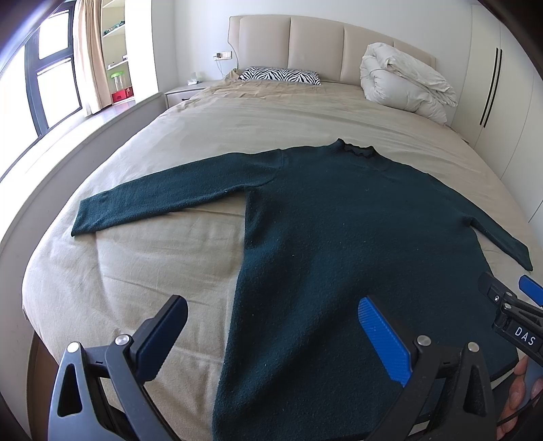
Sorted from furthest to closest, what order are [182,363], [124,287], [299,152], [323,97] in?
[323,97], [299,152], [124,287], [182,363]

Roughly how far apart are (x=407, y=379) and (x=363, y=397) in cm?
14.2

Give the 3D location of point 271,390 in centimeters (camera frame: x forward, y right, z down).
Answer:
(14.6, 0.0, 13.7)

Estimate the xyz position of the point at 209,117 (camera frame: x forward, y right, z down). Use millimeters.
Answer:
(570, -199, -376)

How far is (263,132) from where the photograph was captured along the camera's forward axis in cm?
48.7

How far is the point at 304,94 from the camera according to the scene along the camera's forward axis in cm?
90.9

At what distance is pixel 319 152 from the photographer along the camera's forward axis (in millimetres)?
418

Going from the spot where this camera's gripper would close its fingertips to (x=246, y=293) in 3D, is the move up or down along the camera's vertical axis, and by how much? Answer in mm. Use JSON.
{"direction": "down", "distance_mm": 24}

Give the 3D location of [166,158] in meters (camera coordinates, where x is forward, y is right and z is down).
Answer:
(0.389, -0.227, -0.166)

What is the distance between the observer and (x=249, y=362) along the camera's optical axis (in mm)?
164

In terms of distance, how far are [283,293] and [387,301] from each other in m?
0.124

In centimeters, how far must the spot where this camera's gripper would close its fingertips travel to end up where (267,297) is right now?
8.4

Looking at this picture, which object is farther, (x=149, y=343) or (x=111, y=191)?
(x=111, y=191)

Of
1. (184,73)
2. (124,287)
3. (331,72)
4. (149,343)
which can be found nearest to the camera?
(149,343)

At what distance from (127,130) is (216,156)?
1.366 metres

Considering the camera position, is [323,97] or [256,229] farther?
[323,97]

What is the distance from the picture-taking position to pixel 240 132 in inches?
18.91

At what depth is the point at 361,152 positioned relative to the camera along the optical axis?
0.435m

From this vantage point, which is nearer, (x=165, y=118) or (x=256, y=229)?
(x=256, y=229)

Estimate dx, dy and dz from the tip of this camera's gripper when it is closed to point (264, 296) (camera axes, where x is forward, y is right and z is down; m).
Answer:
(0.078, -0.007, 0.029)

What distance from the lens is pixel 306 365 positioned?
164mm

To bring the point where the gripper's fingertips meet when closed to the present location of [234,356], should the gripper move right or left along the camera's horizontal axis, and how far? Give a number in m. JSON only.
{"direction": "left", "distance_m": 0.033}

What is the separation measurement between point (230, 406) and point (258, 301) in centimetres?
11.0

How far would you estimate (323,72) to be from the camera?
50.85 inches

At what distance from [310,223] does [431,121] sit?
135.9 cm

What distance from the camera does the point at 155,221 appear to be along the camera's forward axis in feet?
0.884

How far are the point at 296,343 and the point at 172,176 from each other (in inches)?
13.08
